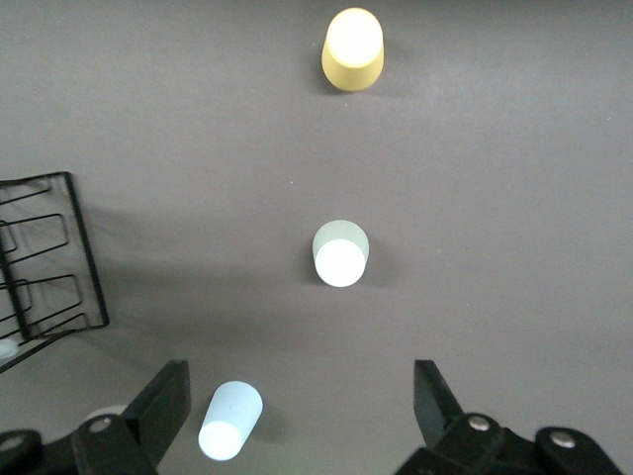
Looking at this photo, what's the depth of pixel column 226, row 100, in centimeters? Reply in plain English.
Pixel column 226, row 100 appears at a camera distance of 48.7cm.
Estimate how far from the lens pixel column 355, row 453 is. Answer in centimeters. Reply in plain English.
The range from the camera to pixel column 355, row 453 is 57.6cm.
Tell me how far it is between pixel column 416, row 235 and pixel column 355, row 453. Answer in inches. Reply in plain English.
Measured point to point, pixel column 416, row 235 and pixel column 355, row 453 are 13.6in apart.
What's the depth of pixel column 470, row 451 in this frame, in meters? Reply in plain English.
Relative to the camera, pixel column 470, row 451 sits at a depth of 0.093m.
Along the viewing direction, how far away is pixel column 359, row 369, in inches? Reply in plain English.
The distance between the lens and pixel column 359, row 369 is 21.6in.
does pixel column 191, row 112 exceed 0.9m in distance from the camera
no
